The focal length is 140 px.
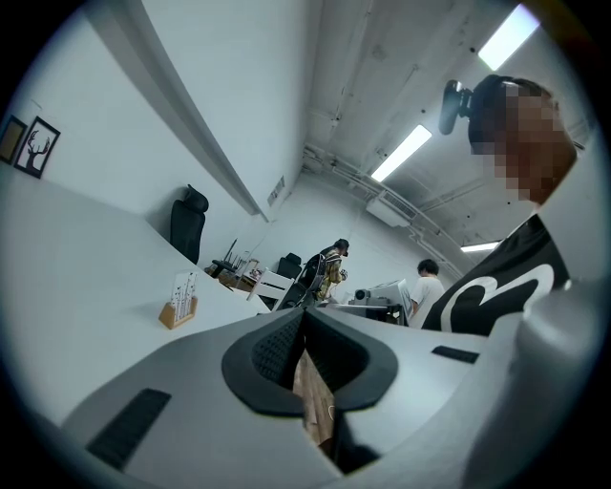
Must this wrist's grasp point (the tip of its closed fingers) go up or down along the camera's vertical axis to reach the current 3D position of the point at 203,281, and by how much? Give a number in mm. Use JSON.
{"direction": "down", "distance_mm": 112}

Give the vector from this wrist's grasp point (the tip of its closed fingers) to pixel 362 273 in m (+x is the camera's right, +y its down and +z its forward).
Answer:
(1.231, 0.603, 2.816)

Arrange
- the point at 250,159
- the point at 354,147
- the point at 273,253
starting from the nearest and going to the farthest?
the point at 250,159 < the point at 354,147 < the point at 273,253

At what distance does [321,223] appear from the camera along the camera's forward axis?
296.8 centimetres

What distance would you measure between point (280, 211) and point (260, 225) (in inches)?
21.43

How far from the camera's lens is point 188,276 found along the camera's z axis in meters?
0.28

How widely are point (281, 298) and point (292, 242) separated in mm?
1709

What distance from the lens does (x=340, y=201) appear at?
304.6 centimetres

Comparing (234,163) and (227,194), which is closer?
(234,163)

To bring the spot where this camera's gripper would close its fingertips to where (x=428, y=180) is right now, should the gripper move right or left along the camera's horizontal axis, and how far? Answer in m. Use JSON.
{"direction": "right", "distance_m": 2.090}

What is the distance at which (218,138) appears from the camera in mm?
741

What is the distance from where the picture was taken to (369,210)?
290.6cm

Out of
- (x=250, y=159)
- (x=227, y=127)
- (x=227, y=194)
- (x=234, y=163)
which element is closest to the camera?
(x=227, y=127)

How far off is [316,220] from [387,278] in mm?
2069

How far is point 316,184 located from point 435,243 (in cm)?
336.8

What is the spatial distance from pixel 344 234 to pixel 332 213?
0.51 m

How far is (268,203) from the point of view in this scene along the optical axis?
7.476 ft

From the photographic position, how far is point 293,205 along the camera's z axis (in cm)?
296.2

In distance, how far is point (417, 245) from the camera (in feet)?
10.20

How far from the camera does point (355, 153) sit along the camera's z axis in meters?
2.17

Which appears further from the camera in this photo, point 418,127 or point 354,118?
point 354,118

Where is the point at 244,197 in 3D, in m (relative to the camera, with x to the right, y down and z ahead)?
(-0.767, -0.592, 1.730)

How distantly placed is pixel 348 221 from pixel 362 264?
97.3cm

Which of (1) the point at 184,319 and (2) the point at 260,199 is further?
(2) the point at 260,199

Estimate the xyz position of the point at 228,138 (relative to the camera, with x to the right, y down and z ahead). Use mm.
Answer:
(-541, -746, 826)

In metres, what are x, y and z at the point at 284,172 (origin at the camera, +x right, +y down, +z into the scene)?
(-0.318, -1.156, 2.199)

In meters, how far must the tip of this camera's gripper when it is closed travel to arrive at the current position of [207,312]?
0.44
